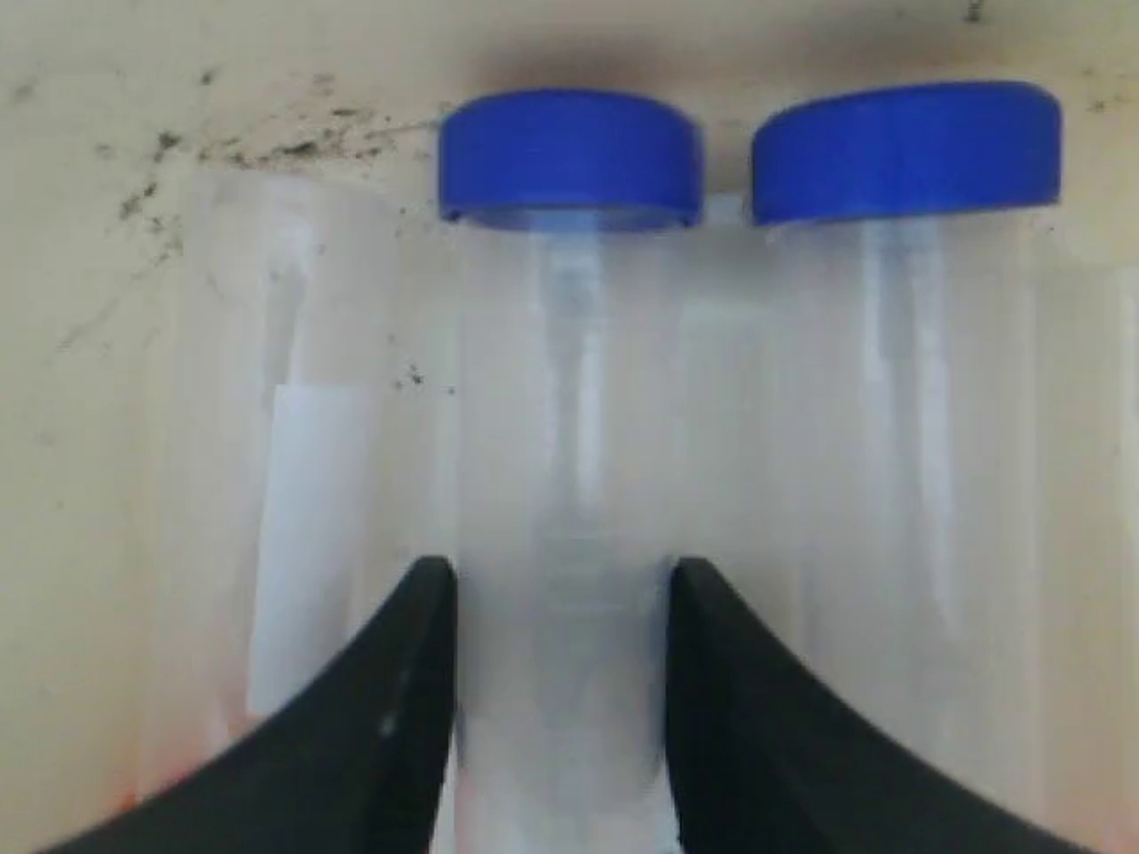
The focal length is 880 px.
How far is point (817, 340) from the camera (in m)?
0.112
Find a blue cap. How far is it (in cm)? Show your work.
Position in the image: (938, 146)
Opposite edges: (753, 161), (1060, 139)
Apparent span = √((1060 - 753)² + (161 - 139)²) = 308 px
True span ≈ 3.1 cm
Distance from the camera = focal length × true span / apparent span = 880 × 3.1 / 308 = 8.9 cm
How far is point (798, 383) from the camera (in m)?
0.114
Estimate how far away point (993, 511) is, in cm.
10.8
